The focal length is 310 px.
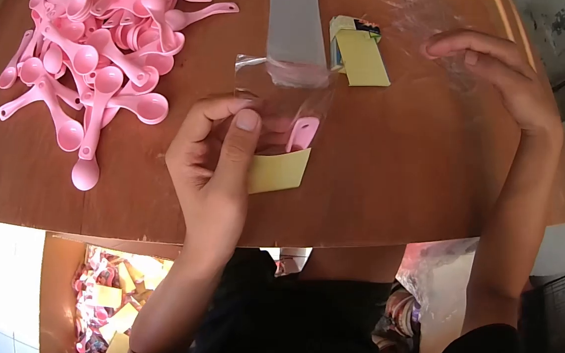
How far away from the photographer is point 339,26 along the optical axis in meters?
0.37

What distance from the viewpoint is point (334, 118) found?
0.36 metres

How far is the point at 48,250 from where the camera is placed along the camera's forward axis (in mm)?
633

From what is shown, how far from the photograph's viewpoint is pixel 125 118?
1.070ft

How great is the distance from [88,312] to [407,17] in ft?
3.79

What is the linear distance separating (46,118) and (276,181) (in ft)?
1.03

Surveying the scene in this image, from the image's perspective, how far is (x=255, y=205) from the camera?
0.32m

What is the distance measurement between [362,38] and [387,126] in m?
0.13

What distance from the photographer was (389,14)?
44.3 centimetres

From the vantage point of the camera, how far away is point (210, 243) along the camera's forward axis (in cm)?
20.9

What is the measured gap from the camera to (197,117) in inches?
7.64

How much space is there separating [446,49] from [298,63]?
0.20 metres

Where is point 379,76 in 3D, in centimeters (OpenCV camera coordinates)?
(12.7, -13.0, 37.4)

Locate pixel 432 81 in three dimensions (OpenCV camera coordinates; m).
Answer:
(0.229, -0.143, 0.413)

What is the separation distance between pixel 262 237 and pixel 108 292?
2.458ft

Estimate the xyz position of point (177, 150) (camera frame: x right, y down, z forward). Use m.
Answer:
(-0.071, -0.017, 0.198)

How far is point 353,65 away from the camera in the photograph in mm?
371

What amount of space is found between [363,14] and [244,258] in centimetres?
50.5
